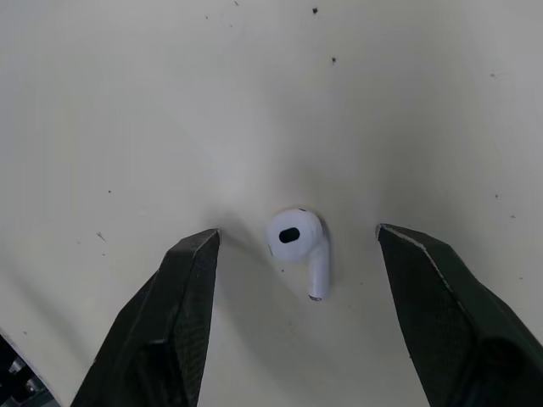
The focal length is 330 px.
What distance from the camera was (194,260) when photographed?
3.02 inches

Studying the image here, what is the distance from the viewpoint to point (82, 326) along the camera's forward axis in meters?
0.12

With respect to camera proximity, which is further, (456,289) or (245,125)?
(245,125)

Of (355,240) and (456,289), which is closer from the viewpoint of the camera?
(456,289)

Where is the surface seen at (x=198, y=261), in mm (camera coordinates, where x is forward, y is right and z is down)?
(80, -18, 14)

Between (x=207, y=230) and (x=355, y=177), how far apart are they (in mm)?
48

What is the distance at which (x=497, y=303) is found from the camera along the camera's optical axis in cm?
6.3

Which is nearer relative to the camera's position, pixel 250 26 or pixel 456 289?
pixel 456 289

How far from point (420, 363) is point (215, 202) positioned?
0.07 m

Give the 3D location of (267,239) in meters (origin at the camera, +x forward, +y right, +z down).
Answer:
(0.104, -0.002, 0.011)

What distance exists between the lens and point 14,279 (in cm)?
12.0

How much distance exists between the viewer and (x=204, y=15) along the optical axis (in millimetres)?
91

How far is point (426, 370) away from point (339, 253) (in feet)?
0.14

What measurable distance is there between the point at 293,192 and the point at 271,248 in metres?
0.02

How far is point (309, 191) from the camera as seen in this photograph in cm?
10.1

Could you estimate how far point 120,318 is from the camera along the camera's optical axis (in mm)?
65

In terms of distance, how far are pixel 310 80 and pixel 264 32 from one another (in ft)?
0.06

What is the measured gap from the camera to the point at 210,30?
9.2 centimetres

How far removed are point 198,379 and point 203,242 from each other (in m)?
0.03

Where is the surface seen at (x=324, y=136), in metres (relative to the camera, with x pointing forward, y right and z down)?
(0.097, 0.015, -0.020)

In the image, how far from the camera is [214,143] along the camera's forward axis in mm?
99
